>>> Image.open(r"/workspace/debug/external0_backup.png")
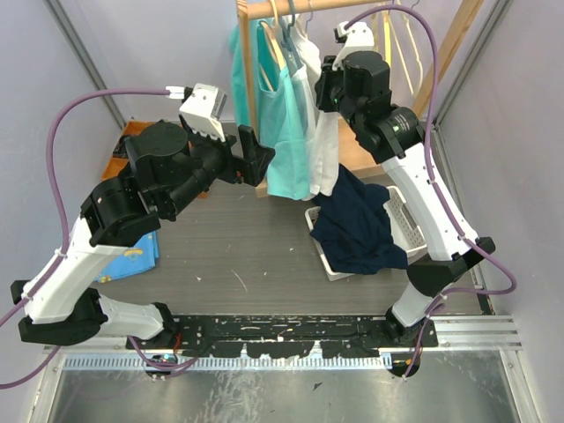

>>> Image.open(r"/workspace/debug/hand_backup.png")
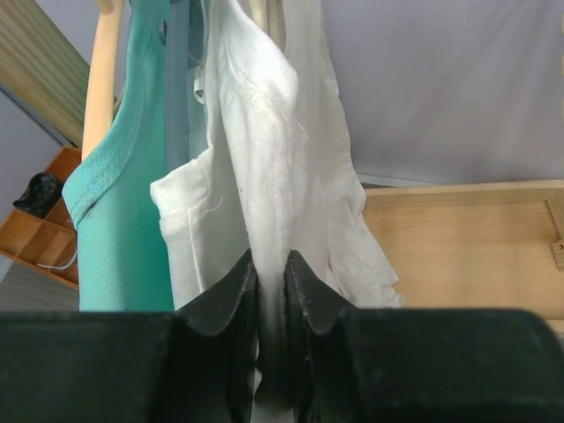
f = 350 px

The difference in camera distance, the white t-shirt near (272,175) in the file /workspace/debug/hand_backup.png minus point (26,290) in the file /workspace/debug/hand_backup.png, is -535mm.
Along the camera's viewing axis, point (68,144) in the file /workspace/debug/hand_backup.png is 826mm out.
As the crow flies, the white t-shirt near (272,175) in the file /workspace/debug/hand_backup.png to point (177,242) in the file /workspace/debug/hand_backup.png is 45mm.
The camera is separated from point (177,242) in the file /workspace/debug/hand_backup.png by 134mm.
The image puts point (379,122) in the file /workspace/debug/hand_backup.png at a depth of 553mm.
